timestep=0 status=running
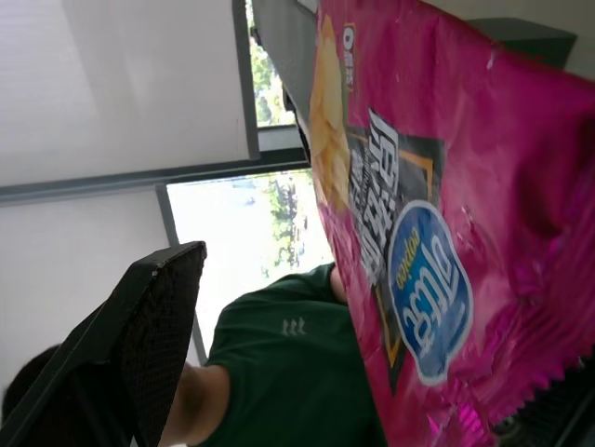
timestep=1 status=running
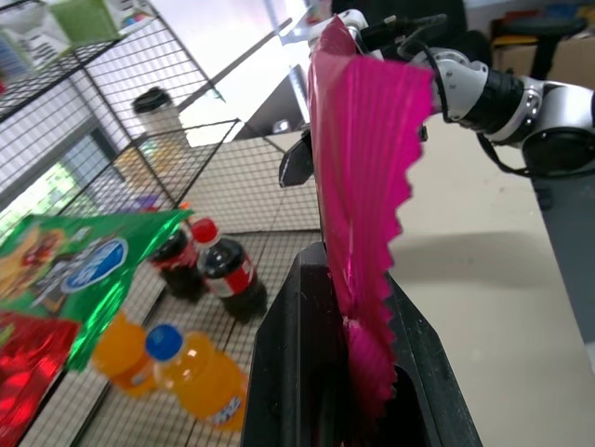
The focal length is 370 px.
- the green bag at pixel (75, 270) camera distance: 27.0 centimeters
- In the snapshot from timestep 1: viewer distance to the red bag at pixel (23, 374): 20.6 centimeters
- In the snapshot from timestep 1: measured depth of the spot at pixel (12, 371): 20.8 centimeters
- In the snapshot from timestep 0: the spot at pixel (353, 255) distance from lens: 17.0 centimeters
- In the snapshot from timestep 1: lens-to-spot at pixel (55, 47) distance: 31.5 centimeters
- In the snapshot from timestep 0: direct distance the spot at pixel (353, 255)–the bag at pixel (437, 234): 8.4 centimeters
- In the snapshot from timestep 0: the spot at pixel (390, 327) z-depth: 13.7 centimeters
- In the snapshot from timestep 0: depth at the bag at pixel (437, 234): 8.8 centimeters
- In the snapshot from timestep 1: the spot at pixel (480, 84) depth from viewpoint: 33.6 centimeters
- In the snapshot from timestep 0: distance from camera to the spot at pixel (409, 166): 10.0 centimeters
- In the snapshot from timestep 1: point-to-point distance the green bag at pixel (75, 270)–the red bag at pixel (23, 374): 8.3 centimeters
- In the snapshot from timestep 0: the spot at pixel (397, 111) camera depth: 10.0 centimeters
